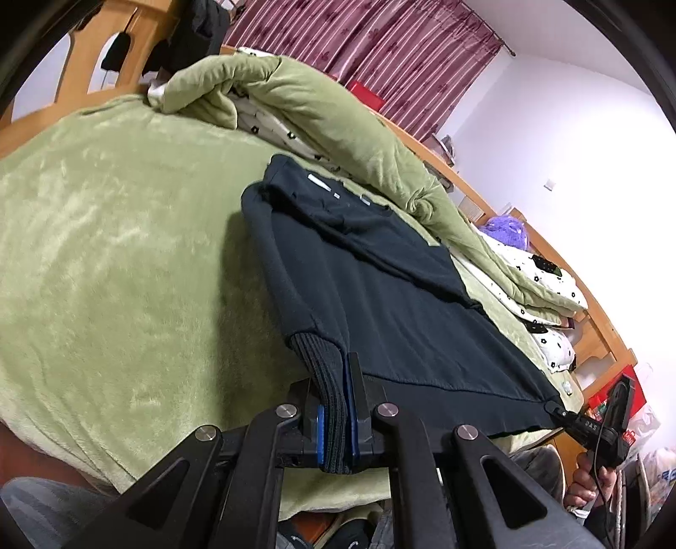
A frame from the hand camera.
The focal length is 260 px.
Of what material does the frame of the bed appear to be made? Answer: The bed frame appears to be made of wood.
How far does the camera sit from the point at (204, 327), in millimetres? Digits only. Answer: 189
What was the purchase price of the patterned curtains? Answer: The photo cannot show that.
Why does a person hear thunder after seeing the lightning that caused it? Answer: Light travels far faster than sound, so the flash arrives before the thunder.
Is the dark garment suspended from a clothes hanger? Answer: No, it is not.
